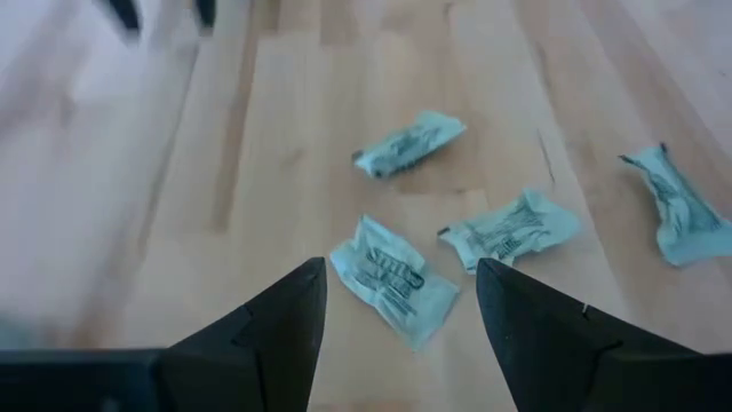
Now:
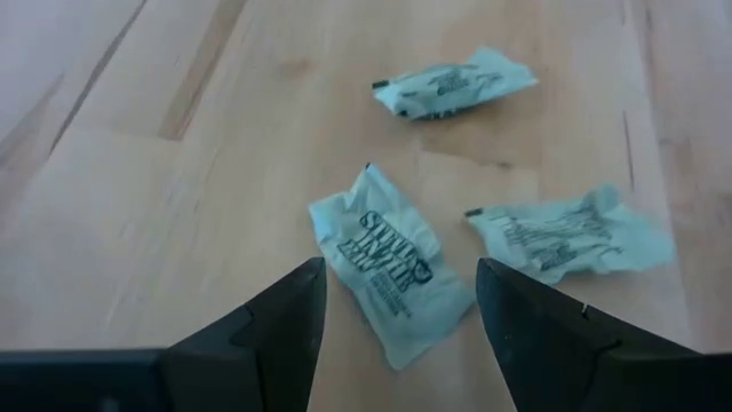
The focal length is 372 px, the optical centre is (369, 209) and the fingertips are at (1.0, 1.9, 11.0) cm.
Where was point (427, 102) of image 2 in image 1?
[392, 161]
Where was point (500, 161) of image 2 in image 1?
[455, 189]
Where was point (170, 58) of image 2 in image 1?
[204, 171]
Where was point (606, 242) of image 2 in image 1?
[539, 228]
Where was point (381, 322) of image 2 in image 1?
[396, 322]
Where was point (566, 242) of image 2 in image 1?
[511, 235]
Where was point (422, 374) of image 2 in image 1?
[430, 356]
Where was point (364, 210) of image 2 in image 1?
[367, 248]
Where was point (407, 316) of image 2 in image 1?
[413, 314]
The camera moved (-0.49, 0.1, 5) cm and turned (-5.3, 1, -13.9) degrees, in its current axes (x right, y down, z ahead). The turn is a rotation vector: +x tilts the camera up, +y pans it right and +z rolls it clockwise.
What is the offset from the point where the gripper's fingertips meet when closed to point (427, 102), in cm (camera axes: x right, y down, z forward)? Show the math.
In image 1: (392, 161)
Lens distortion: small
With the camera's turn undone = (392, 161) rotated by (5.3, -1, 13.9) degrees = (401, 132)
Disparity in y = 132 - 102 = 30 px
Pixels from centre = 132 - 209 = -77 px
Depth = (focal length · move down - pixels from centre · move ahead) / disparity = (372 · 0.1 - (-77) · 5) / 30 = (37.2 - (-385)) / 30 = 422.2 / 30 = 14.1 cm
Right of the camera = (x - centre x) · depth / focal length = (427 - 369) · 14.1 / 372 = 2.2 cm
Down from the camera = (y - centre y) · depth / focal length = (102 - 209) · 14.1 / 372 = -4.1 cm
Offset = (right, down, depth) - fingertips = (2.2, -4.1, 14.1) - (1.0, 1.9, 11.0) = (1.2, -6.0, 3.1) cm
Between the fingers? no
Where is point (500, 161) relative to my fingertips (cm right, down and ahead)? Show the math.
In image 1: (455, 189)
Lens distortion: small
With the camera's turn undone = (455, 189) rotated by (5.3, -1, 13.9) degrees = (455, 175)
Disparity in x = 455 - 500 = -45 px
Pixels from centre = 455 - 369 = 86 px
Depth = (focal length · move right - pixels from centre · move ahead) / disparity = (372 · (-0.49) - 86 · 5) / (-45) = (-182.28 - 430) / (-45) = -612.28 / (-45) = 13.6 cm
Right of the camera = (x - centre x) · depth / focal length = (500 - 369) · 13.6 / 372 = 4.8 cm
Down from the camera = (y - centre y) · depth / focal length = (161 - 209) · 13.6 / 372 = -1.8 cm
Offset = (right, down, depth) - fingertips = (4.8, -1.8, 13.6) - (1.0, 1.9, 11.0) = (3.8, -3.7, 2.6) cm
Between the fingers? no
